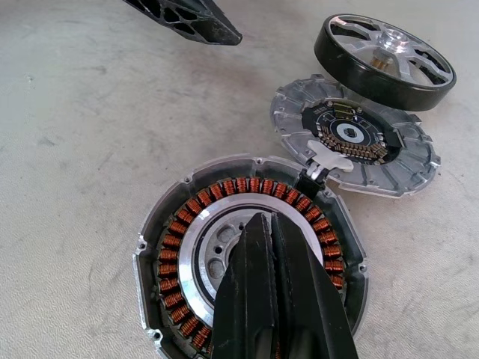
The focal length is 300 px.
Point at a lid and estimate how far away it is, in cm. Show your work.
Position in the image: (371, 146)
Edges: (271, 107), (433, 177)
Apparent span = sqrt((433 - 271)^2 + (177 - 107)^2) = 176 px
Real span: about 9.0 cm
Distance = focal length * real span / apparent span = 300 * 9.0 / 176 = 15.3 cm
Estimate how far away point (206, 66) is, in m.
0.211
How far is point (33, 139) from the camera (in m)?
0.170
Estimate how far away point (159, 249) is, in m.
0.121
